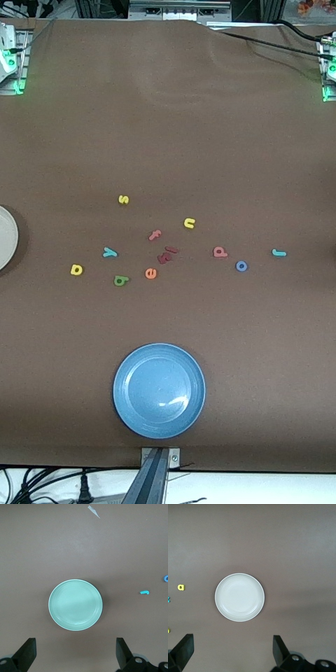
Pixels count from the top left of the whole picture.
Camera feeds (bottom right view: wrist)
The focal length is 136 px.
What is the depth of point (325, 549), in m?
0.529
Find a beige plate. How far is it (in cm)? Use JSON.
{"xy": [239, 596], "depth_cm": 56.4}
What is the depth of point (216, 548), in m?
0.540
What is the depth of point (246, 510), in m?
0.516
